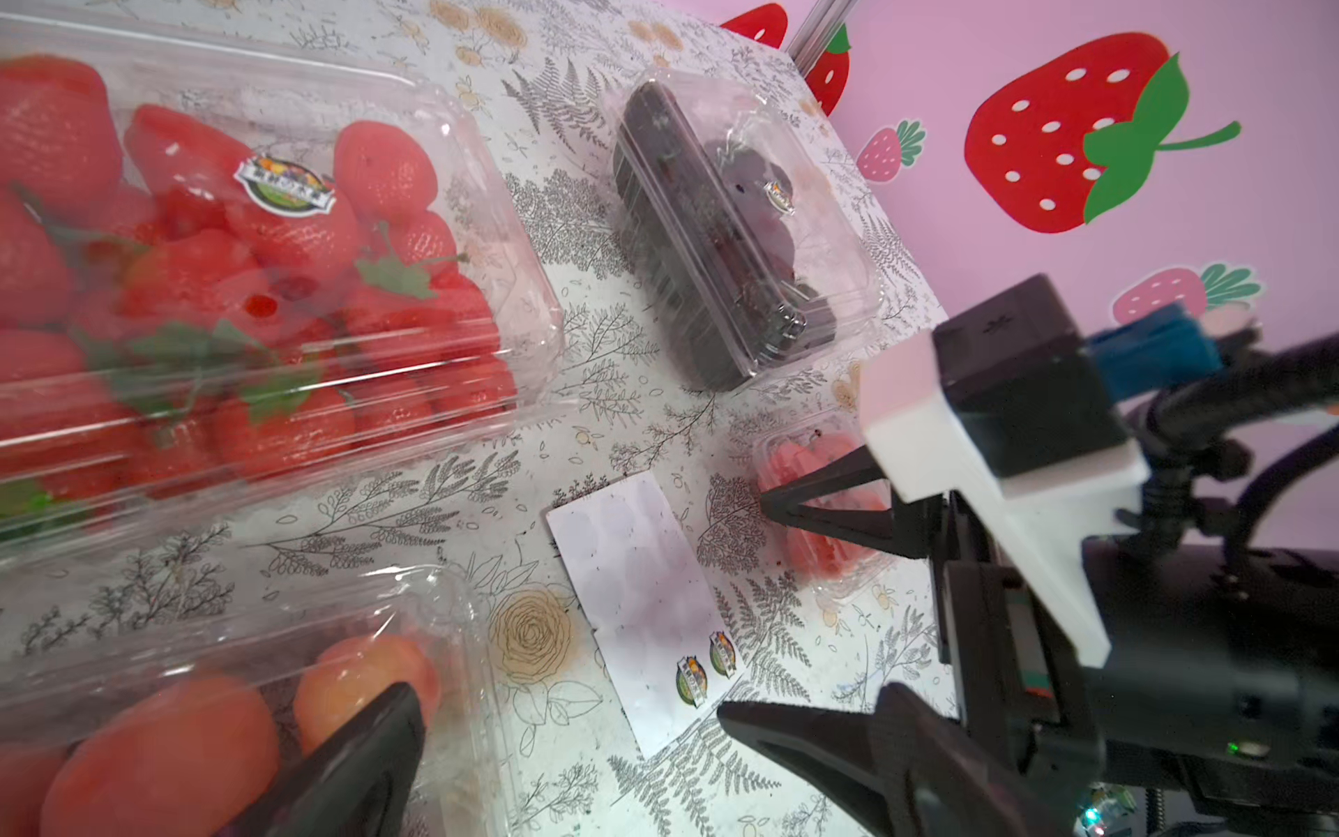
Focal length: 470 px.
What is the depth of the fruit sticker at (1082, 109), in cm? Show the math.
Physical size ≈ 16.0 cm
Opposite edges: (1053, 60), (1133, 195)
Apparent size = sqrt((1133 - 1053)^2 + (195 - 60)^2) = 157 px
Depth = focal length * physical size / apparent size = 470 * 16.0 / 157 = 47.9 cm
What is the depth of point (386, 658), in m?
0.150
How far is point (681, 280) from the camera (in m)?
0.297
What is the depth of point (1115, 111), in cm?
46.9
